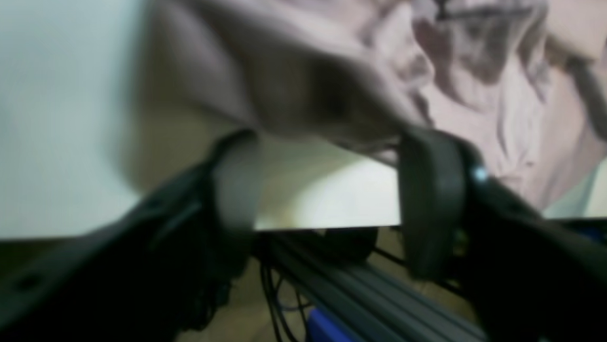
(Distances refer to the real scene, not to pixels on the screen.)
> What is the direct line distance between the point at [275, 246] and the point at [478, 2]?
Around 41.3 cm.
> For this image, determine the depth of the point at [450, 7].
Depth: 19.5 cm.
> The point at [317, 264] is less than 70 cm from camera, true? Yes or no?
yes
